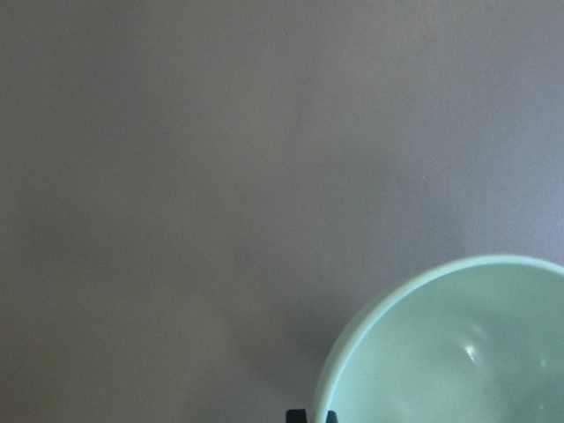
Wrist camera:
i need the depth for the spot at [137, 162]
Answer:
about 22 cm
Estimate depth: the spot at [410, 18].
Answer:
about 24 cm
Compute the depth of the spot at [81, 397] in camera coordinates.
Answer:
about 22 cm
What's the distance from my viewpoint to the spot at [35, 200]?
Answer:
about 21 cm
